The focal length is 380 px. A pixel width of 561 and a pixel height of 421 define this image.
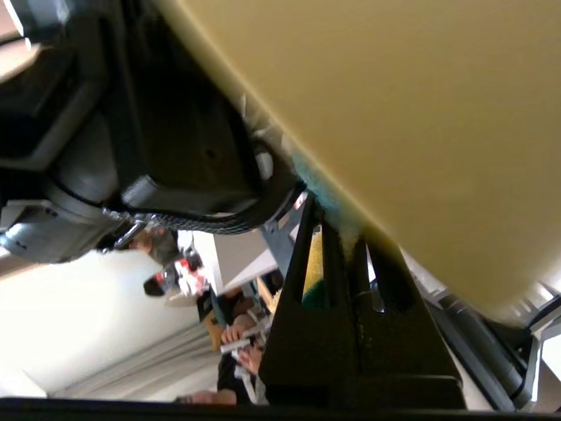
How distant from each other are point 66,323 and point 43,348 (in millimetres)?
335

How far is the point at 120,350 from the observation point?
166.81 inches

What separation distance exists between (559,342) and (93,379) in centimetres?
456.4

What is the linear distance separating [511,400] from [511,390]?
31 millimetres

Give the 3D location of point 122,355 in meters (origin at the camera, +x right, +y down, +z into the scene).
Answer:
(-1.753, 1.619, 4.287)

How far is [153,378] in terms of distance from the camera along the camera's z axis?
4252 mm

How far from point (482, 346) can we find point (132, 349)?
14.834 ft

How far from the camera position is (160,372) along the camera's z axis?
169.03 inches

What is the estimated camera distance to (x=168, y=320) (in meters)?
4.37

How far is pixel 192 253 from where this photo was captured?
1839 mm

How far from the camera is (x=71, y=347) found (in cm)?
393.6

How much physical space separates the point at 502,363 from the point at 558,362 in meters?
0.68

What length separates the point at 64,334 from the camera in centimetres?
384.2

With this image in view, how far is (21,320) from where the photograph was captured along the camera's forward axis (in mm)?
3582

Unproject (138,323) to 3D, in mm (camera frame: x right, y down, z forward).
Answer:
(-1538, 1235, 4196)

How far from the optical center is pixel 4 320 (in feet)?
11.49

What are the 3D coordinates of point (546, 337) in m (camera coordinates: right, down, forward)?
(0.709, 0.338, 0.950)

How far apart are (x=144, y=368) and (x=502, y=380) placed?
4.58 meters
